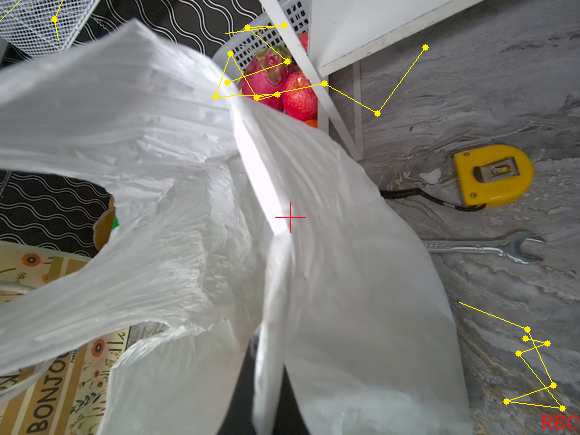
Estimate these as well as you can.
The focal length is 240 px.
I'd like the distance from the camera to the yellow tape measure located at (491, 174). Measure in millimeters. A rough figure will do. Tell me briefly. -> Its depth is about 262 millimetres.
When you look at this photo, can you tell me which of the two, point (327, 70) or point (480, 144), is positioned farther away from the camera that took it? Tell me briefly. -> Looks like point (480, 144).
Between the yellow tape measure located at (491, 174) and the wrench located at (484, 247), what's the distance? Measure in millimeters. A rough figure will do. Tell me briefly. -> About 67 millimetres.
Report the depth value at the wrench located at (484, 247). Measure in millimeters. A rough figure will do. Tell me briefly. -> Estimated at 266 millimetres.
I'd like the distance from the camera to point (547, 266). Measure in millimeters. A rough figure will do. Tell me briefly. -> That's 242 millimetres.
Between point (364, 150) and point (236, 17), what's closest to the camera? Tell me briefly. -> That's point (364, 150).
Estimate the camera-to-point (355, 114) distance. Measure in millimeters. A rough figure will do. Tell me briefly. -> That's 393 millimetres.
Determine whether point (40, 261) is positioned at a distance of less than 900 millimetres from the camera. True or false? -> true
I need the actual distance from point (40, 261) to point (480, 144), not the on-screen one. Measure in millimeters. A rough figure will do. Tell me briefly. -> roughly 720 millimetres
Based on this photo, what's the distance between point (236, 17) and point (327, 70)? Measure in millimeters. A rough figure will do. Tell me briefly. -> Approximately 348 millimetres.
